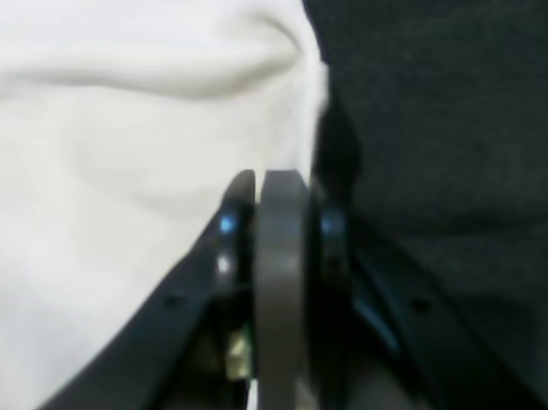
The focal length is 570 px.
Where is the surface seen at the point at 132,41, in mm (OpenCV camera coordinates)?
(-39, -45, 163)

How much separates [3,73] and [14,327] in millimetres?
73

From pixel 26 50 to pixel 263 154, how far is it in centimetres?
7.8

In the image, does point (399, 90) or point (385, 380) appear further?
point (399, 90)

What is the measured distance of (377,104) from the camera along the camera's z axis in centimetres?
15.5

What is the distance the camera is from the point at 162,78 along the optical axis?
0.155 m

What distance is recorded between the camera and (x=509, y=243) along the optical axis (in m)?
0.146

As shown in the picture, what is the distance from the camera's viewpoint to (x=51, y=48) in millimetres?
169

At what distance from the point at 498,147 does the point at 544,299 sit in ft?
0.135

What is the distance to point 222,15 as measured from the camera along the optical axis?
0.527ft

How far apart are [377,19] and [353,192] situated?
0.152 feet

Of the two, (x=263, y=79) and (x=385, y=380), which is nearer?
(x=385, y=380)

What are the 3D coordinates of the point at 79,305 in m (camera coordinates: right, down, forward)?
(-0.052, 0.027, 0.153)

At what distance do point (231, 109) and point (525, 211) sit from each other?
81 millimetres

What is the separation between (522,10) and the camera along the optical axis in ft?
0.492

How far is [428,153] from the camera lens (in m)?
0.151

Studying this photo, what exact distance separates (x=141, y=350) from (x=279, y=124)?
0.288ft

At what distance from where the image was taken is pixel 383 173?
0.502 feet

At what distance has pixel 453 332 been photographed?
75 millimetres

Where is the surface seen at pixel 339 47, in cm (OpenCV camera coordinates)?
(1.8, -4.2, 15.7)

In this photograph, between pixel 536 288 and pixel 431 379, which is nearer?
pixel 431 379
